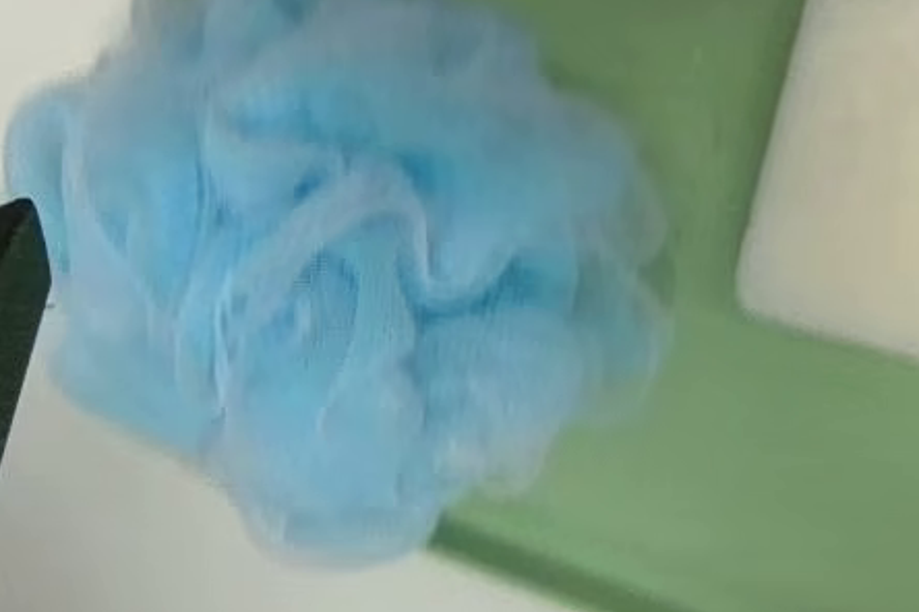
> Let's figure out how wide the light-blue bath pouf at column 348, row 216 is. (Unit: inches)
Approx. 4.9 in.
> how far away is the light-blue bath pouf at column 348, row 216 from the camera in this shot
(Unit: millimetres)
Approx. 256 mm.
